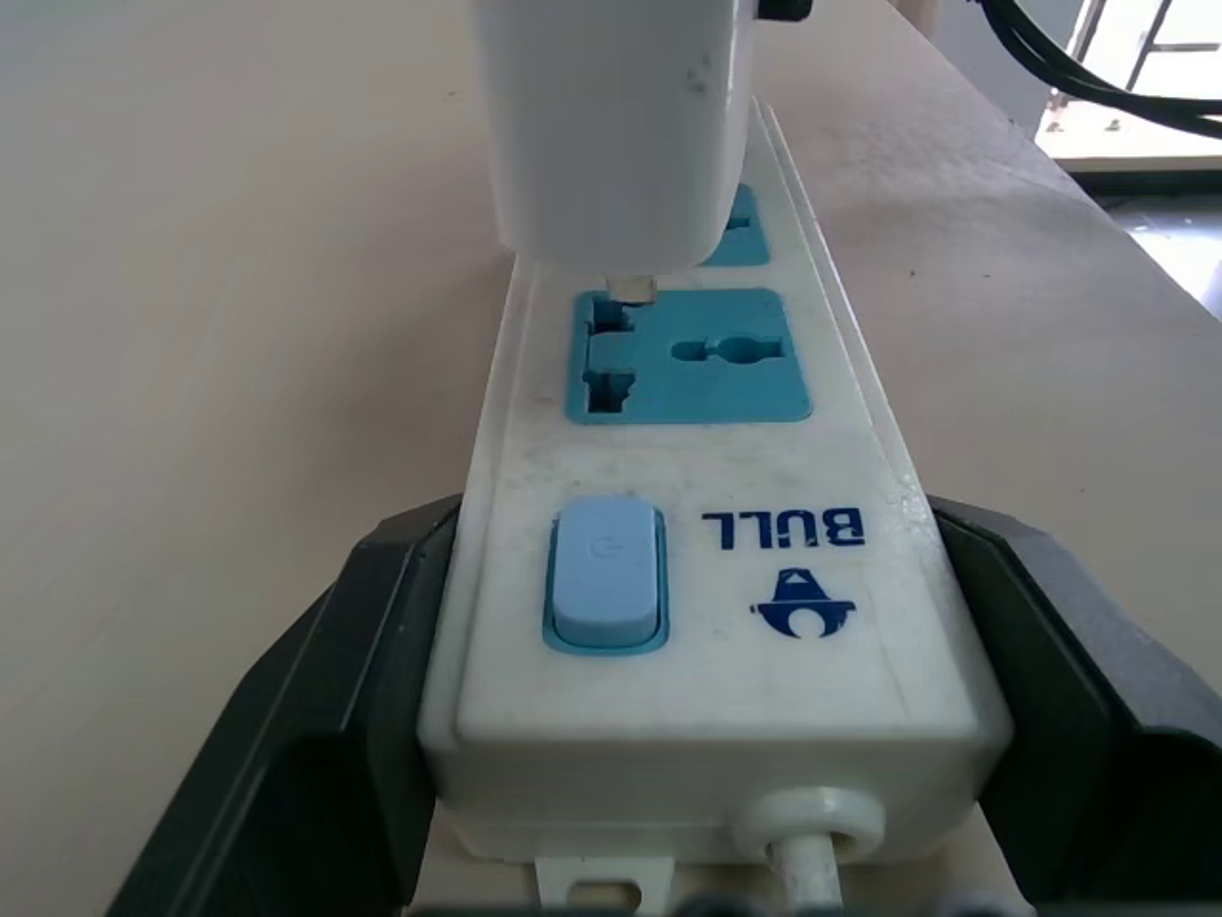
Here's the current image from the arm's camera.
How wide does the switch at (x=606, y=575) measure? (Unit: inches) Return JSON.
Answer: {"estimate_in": 0.5}
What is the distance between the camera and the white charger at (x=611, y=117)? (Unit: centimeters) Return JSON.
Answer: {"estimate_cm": 6.9}
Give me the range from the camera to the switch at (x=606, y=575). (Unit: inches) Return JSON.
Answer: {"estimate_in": 3.1}
